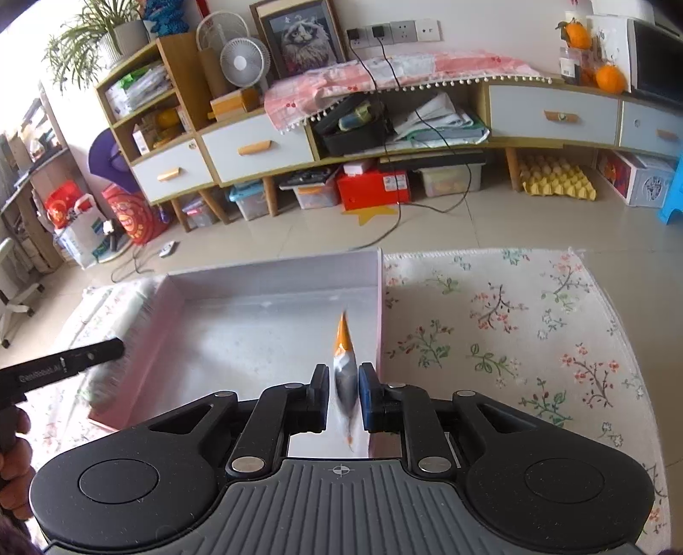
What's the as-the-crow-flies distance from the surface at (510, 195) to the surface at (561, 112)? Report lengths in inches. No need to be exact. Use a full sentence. The distance separating the surface at (510, 195) and the surface at (561, 112) is roughly 13 inches.
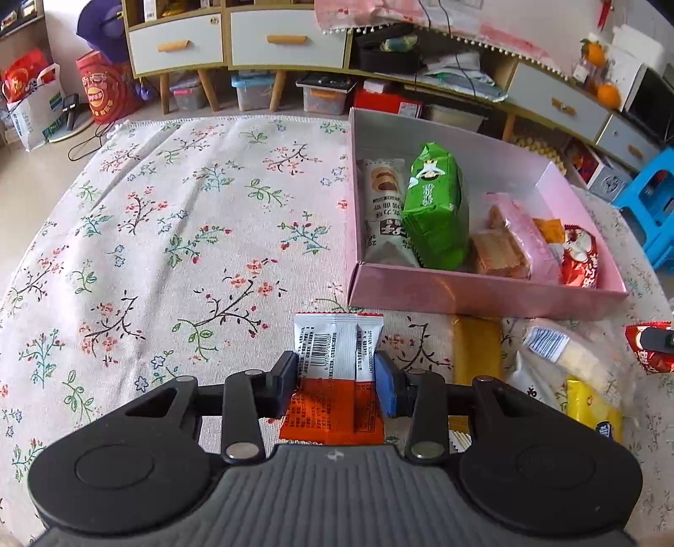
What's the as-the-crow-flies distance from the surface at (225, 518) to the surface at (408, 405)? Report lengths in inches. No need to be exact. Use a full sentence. The distance separating the surface at (225, 518) and the surface at (408, 405) is roughly 3 inches.
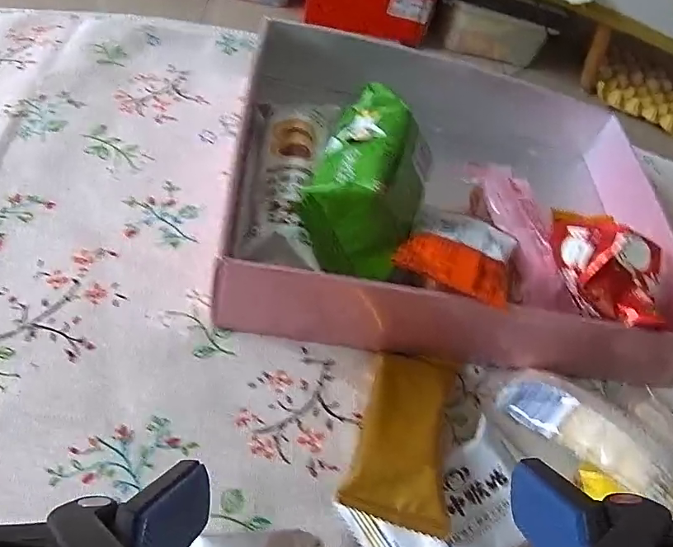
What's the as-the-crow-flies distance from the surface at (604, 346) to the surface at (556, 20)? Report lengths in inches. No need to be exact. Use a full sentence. The distance separating the surface at (604, 346) and the surface at (556, 20) is roughly 38 inches.
